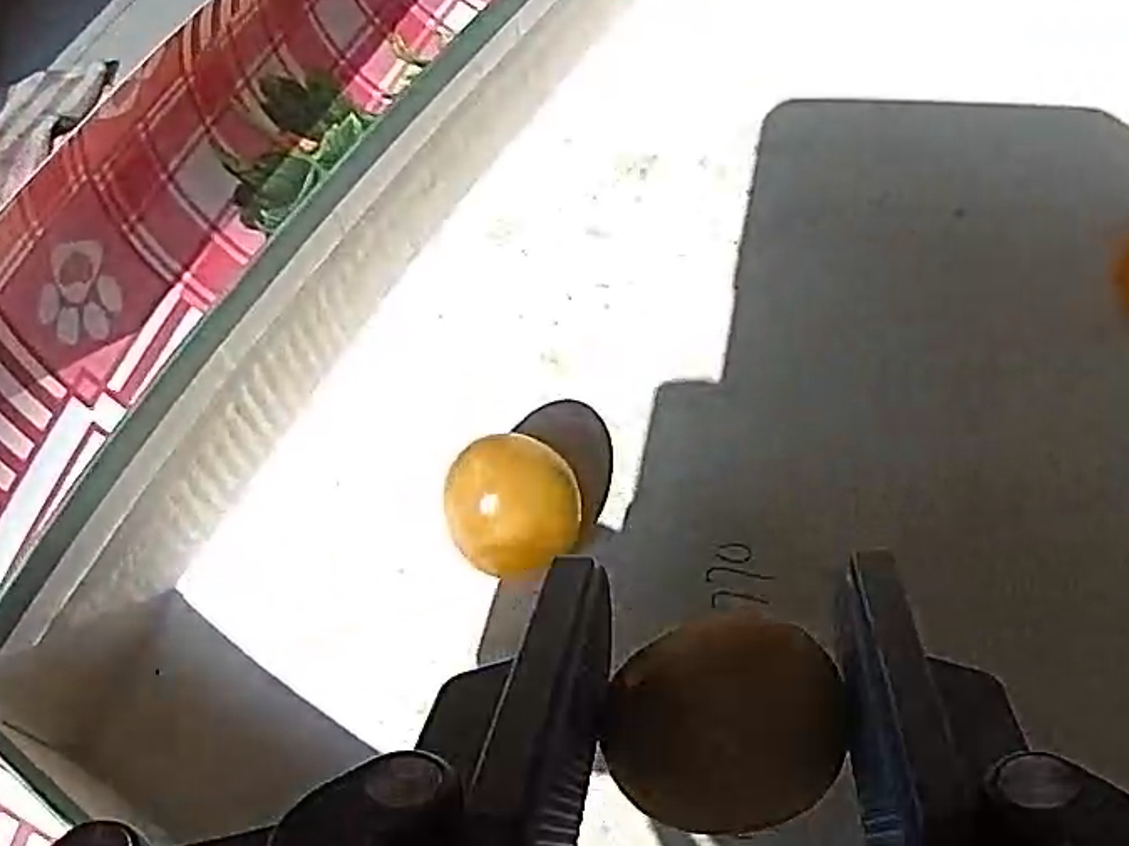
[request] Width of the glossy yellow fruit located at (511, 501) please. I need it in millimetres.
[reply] 20 millimetres or so.
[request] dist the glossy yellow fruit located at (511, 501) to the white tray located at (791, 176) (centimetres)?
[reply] About 9.8 centimetres apart.
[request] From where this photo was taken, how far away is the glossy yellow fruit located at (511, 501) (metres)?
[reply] About 0.145 metres from the camera.
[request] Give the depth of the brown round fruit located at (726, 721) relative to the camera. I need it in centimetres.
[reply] That's 10.2 centimetres.
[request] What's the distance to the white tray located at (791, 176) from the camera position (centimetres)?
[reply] 21.2 centimetres from the camera.
